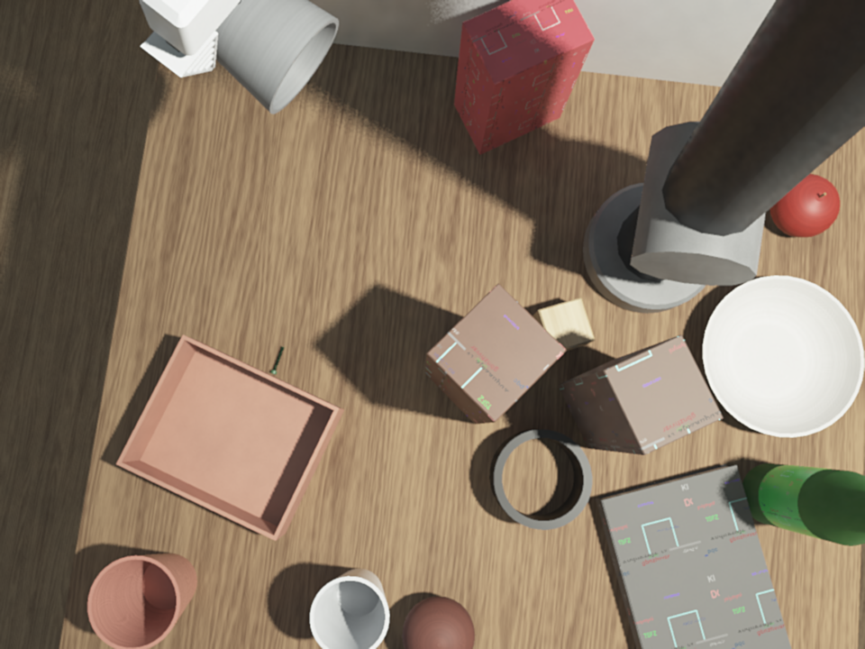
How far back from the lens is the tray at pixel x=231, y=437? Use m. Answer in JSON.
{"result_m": 0.75}
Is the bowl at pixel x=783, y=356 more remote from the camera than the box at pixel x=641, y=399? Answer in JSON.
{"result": true}
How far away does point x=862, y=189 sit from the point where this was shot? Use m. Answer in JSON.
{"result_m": 0.80}
